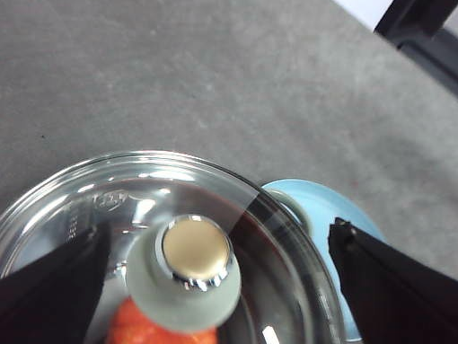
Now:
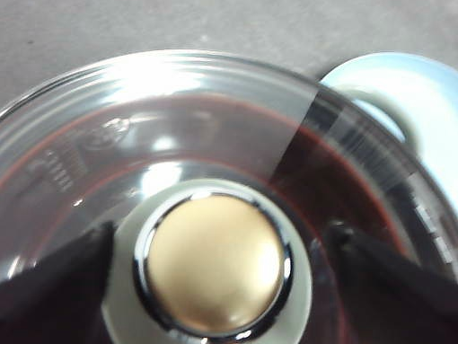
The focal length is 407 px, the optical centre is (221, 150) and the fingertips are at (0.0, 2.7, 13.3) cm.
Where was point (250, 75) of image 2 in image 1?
[213, 174]
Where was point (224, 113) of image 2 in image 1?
[192, 195]
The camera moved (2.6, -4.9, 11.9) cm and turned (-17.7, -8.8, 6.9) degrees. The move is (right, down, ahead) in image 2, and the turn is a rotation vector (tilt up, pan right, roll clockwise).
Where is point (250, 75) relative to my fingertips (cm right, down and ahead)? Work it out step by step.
In image 1: (213, 174)
Lens distortion: small
Without the rotation = (213, 174) rotated by (17.7, 8.8, -6.9) degrees = (272, 43)
Parallax in y = 43 - 75 = -32 px
Pixels from centre = 43 - 150 = -107 px
Depth = (focal length × move down - pixels from centre × move ahead) / parallax = (407 × (-4.9) - (-107) × 11.9) / (-32) = (-1994.3 - (-1273.3)) / (-32) = -721 / (-32) = 22.5 cm
Right of the camera = (x - centre x) × depth / focal length = (250 - 221) × 22.5 / 407 = 1.6 cm
Down from the camera = (y - centre y) × depth / focal length = (75 - 150) × 22.5 / 407 = -4.1 cm
From the fingertips = (right, down, depth) - fingertips = (1.6, -4.1, 22.5) - (0.0, 2.7, 13.3) = (1.6, -6.8, 9.2) cm
Between the fingers? no
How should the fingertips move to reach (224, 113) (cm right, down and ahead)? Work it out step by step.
In image 1: (192, 195)
Lens distortion: small
Without the rotation = (192, 195) rotated by (17.7, 8.8, -6.9) degrees = (253, 67)
Parallax in y = 67 - 113 = -46 px
Pixels from centre = 67 - 150 = -83 px
Depth = (focal length × move down - pixels from centre × move ahead) / parallax = (407 × (-4.9) - (-83) × 11.9) / (-46) = (-1994.3 - (-987.7)) / (-46) = -1006.6 / (-46) = 21.9 cm
Right of the camera = (x - centre x) × depth / focal length = (224 - 221) × 21.9 / 407 = 0.2 cm
Down from the camera = (y - centre y) × depth / focal length = (113 - 150) × 21.9 / 407 = -2.0 cm
From the fingertips = (right, down, depth) - fingertips = (0.2, -2.0, 21.9) - (0.0, 2.7, 13.3) = (0.2, -4.7, 8.6) cm
Between the fingers? no
